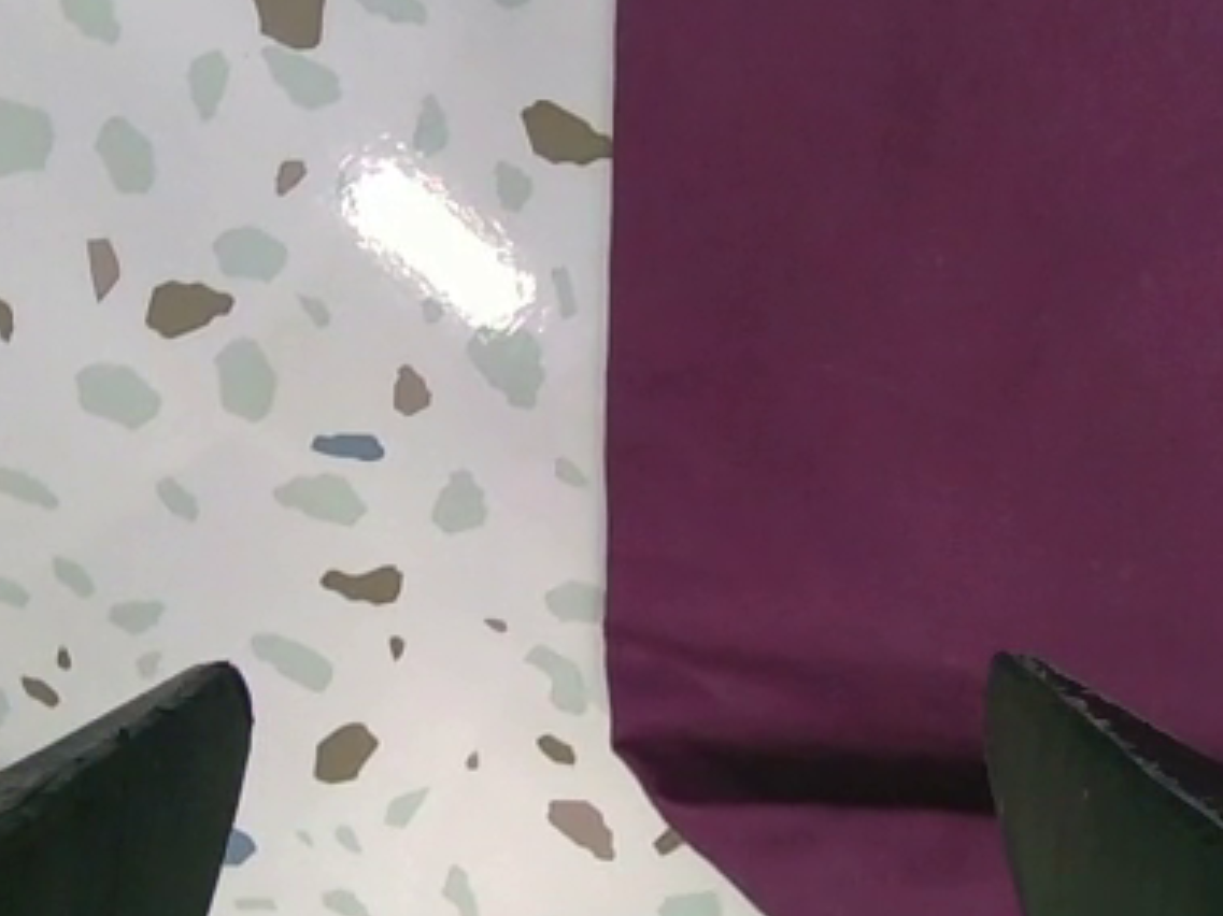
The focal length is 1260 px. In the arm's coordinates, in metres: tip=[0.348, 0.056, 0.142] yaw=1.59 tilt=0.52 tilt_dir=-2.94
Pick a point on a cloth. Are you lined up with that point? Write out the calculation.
Cloth: at (1156, 156)
Where the gripper would land: (701, 396)
Offset right in the picture ≈ 0.088 m
Offset up in the picture ≈ 0.051 m
Picture right, in the arm's axes = (cos(yaw), sin(yaw)) = (cos(1.59), sin(1.59)) = (-0.019, 1.000)
Picture up, in the arm's axes = (-sin(yaw), cos(yaw)) = (-1.000, -0.019)
Move = offset right × picture right + offset up × picture up = 0.088 × (-0.019, 1.000) + 0.051 × (-1.000, -0.019) = (-0.053, 0.087) m
Goal = tip + move = (0.348, 0.056) + (-0.053, 0.087) = (0.295, 0.143) m
Length of the move = √((-0.053)² + 0.087²) = 0.102 m
Lined up (within 0.02 m)? 0.102 ≥ 0.02, so no
